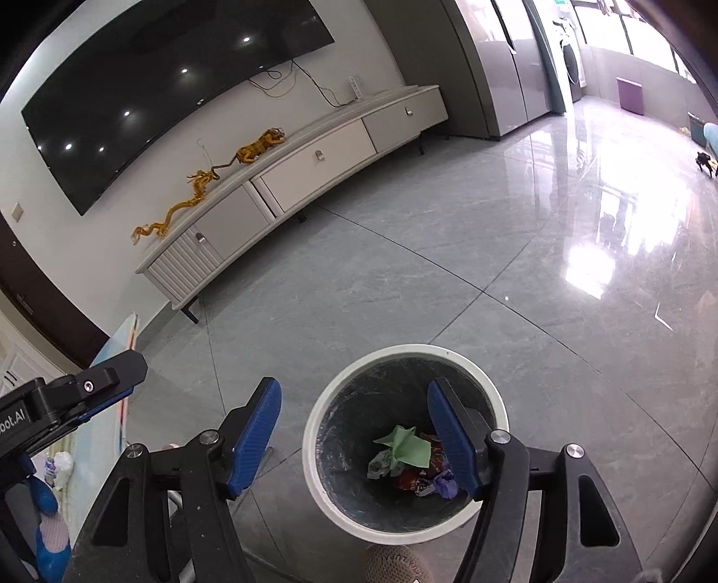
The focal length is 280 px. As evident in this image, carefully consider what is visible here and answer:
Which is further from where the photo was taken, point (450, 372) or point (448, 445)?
point (450, 372)

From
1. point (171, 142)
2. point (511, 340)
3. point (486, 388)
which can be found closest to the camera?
point (486, 388)

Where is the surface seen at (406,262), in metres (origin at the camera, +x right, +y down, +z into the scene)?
(0.167, -0.160, 0.871)

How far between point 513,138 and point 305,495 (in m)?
1.881

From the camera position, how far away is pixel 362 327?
0.778 meters

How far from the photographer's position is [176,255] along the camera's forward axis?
0.988 metres

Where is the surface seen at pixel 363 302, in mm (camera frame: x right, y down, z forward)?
(25, -31, 836)

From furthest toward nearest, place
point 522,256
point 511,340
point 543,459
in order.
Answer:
point 522,256 > point 511,340 > point 543,459

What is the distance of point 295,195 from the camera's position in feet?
3.833

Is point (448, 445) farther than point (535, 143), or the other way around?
point (535, 143)

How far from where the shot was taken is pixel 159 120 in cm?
79.3

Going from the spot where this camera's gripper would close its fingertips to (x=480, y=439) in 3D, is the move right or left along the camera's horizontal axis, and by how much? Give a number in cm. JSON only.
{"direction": "right", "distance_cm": 3.9}

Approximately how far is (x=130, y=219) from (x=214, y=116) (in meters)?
0.664

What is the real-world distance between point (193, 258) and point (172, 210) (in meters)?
0.287

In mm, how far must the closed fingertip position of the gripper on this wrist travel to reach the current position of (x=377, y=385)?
271

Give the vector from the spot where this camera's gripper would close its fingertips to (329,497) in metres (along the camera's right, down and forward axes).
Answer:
(-0.031, 0.185, 0.148)

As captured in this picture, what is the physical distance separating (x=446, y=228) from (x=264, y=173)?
0.780 metres

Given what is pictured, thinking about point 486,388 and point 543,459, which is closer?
point 543,459

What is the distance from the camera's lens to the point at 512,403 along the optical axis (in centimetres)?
48.5

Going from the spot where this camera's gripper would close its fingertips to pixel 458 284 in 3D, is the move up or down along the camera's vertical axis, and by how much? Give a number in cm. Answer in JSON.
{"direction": "up", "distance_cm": 11.4}

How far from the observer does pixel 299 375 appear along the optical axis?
757mm

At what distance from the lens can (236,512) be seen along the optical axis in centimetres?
54.1

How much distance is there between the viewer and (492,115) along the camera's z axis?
1071 mm

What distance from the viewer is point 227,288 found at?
1.254m

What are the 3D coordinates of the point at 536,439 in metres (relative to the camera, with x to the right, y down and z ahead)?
(0.359, 0.252, 0.416)

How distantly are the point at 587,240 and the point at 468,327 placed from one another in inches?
20.95

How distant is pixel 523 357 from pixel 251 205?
1140 mm
